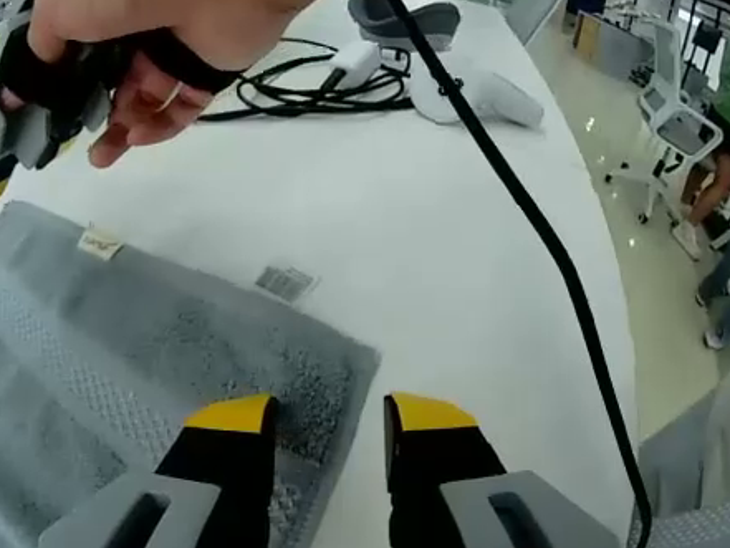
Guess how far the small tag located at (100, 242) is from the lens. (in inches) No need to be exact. Approx. 7in
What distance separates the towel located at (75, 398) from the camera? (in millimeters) Approx. 119mm
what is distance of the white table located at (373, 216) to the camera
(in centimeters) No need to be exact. Approx. 21cm
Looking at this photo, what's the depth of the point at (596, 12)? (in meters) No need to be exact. Approx. 3.63m
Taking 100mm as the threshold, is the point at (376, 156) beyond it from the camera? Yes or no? Yes
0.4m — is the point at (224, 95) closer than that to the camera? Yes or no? Yes
